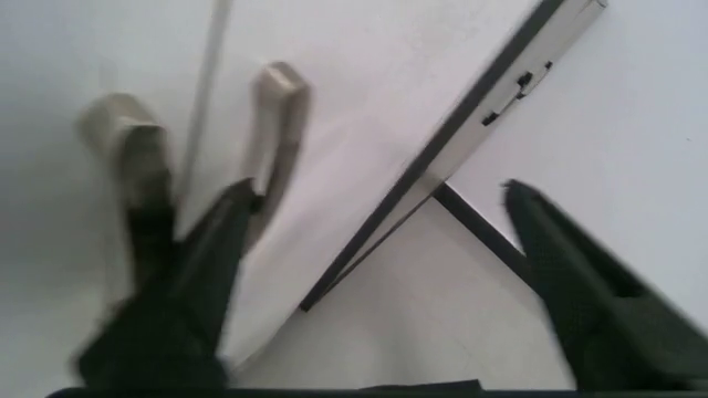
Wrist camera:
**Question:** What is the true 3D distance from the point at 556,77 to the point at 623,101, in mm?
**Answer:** Roughly 158 millimetres.

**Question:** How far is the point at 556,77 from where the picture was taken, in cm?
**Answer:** The point at 556,77 sits about 90.3 centimetres away.

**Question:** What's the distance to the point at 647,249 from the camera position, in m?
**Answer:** 0.934 metres, roughly.

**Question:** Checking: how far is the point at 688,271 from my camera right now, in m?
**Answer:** Depth: 0.906 metres.

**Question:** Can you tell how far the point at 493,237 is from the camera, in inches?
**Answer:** Estimated at 45.3 inches.

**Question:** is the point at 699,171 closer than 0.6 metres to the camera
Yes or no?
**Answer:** No.

